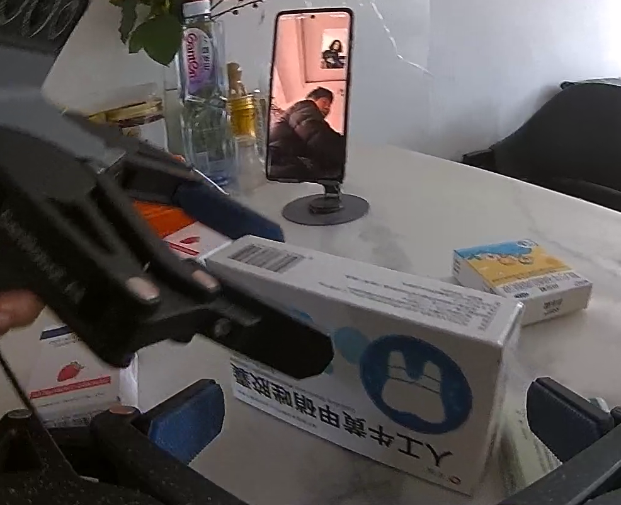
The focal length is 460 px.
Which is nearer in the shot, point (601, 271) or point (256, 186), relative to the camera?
point (601, 271)

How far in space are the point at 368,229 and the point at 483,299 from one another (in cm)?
26.4

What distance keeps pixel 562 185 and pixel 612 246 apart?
2.802 feet

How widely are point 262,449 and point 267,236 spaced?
0.104m

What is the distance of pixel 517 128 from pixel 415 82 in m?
0.409

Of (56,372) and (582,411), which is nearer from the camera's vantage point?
(582,411)

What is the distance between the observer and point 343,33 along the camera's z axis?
1.300 ft

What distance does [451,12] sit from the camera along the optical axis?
0.909m

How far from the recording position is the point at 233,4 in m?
0.574

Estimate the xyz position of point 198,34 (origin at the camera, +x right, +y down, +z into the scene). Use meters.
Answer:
(-0.135, -0.248, 0.490)

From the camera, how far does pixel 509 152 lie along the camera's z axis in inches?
42.03

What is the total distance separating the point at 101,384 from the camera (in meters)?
0.212

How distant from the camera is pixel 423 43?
89.5 cm

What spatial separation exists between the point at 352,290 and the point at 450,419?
6.1cm

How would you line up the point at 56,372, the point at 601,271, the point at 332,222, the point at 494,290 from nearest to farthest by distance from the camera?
the point at 56,372 → the point at 494,290 → the point at 601,271 → the point at 332,222

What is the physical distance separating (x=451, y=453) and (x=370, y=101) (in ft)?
2.627

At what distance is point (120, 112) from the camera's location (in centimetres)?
56.3

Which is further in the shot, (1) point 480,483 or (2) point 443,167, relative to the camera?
(2) point 443,167

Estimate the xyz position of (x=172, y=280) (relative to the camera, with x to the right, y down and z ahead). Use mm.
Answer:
(-32, 6, 106)

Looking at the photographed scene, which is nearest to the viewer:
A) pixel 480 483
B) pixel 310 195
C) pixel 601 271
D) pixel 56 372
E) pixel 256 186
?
pixel 480 483

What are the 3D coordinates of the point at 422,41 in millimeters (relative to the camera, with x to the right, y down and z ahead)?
(220, -441, 892)

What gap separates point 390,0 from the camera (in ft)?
2.680

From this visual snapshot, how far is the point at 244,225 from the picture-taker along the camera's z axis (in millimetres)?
231
